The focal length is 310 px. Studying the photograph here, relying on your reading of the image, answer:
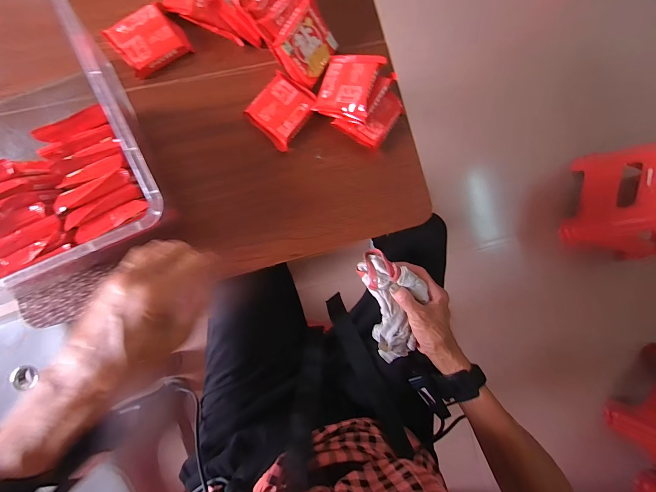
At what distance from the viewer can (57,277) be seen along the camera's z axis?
0.395m

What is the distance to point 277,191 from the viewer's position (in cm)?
47.5

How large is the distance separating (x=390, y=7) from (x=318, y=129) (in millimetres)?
1273

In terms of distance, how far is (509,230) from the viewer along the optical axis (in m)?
2.202

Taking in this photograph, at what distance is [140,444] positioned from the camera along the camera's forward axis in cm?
66.0

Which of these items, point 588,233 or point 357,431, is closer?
point 357,431

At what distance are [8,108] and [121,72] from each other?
0.492 ft

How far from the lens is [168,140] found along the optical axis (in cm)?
42.2

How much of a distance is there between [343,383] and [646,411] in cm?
116.6

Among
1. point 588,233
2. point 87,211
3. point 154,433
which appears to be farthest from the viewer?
point 588,233

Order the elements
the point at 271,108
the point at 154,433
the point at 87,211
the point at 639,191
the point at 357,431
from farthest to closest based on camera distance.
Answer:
1. the point at 639,191
2. the point at 154,433
3. the point at 271,108
4. the point at 357,431
5. the point at 87,211

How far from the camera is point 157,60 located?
0.413 m

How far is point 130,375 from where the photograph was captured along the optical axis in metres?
0.207

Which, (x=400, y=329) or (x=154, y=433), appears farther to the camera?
(x=154, y=433)

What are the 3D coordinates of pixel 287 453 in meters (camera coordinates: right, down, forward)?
(-0.045, 0.230, 0.338)

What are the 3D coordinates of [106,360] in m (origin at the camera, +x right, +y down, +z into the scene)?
(-0.142, 0.073, 0.195)

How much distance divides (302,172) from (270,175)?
0.163 ft

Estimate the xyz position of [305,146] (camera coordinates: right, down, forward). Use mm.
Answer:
(-33, -149, 457)

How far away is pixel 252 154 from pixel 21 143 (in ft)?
0.969

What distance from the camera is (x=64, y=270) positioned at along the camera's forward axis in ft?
1.306

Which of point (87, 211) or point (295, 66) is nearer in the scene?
point (87, 211)

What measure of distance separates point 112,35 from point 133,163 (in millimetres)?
266

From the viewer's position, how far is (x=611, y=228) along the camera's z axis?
1080 mm
